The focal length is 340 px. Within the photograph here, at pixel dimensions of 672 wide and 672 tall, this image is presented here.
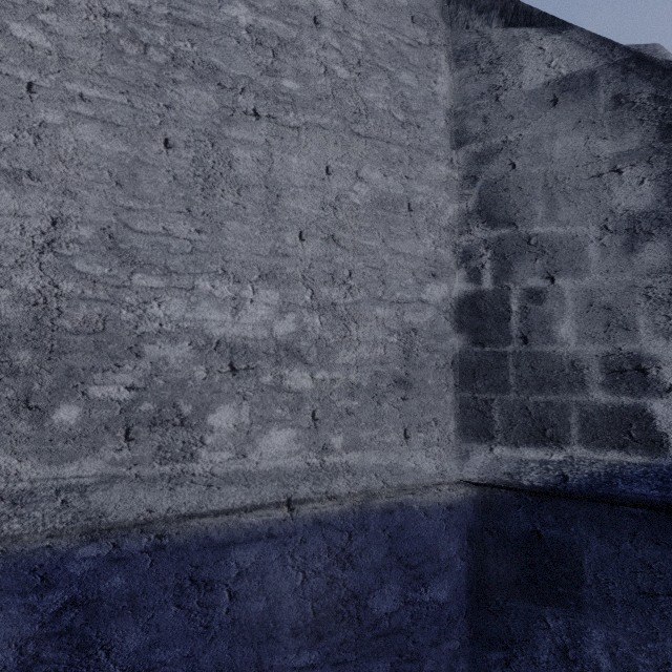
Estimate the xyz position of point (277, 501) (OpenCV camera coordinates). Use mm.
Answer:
(-310, 880, 1787)

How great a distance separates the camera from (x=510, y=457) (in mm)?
2215

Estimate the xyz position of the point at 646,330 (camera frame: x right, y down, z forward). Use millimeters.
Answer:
(1908, -36, 2066)

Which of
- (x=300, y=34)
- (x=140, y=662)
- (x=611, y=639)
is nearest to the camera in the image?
(x=140, y=662)

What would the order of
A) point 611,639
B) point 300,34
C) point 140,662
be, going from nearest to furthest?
point 140,662
point 611,639
point 300,34

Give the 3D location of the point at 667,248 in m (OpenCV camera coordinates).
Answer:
(2.05, -0.54, 2.08)

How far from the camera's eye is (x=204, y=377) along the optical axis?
1.86 meters

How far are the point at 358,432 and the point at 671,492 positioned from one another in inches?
67.4

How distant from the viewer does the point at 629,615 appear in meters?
1.84

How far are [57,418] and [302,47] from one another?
2731mm

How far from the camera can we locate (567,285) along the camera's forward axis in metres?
2.26

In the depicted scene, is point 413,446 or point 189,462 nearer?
point 189,462

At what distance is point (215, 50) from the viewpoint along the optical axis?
6.90 feet

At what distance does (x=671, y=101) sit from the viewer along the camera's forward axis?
216cm

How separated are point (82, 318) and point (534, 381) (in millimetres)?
2707

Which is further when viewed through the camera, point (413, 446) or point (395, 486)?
point (413, 446)

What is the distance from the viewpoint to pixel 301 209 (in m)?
2.18

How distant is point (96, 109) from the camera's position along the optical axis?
1.83 meters

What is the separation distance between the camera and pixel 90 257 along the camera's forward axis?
5.69ft

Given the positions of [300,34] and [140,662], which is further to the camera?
[300,34]

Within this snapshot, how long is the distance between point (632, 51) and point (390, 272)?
218cm

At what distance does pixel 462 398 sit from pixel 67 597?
237 cm

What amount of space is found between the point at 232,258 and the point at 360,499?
1585 millimetres
